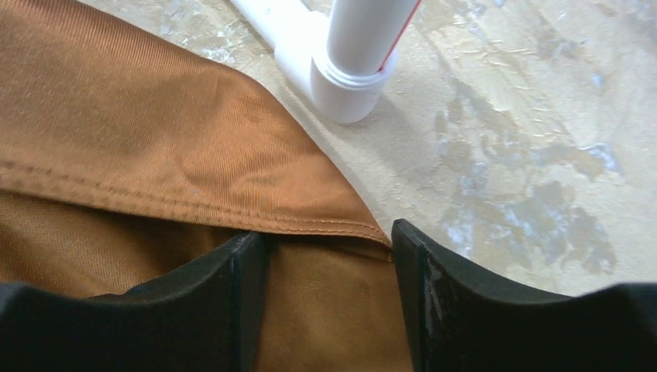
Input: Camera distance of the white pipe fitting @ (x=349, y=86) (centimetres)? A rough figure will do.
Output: That's 13 centimetres.
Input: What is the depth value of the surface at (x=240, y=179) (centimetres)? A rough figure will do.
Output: It's about 13 centimetres away.
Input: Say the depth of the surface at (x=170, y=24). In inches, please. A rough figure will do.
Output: It's roughly 7 inches from the lens.
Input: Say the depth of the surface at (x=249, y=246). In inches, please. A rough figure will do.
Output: Looks like 4 inches.
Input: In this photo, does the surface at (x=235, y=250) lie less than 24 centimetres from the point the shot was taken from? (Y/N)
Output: Y
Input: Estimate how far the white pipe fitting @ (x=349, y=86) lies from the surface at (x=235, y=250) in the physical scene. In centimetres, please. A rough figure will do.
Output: That's roughly 7 centimetres.
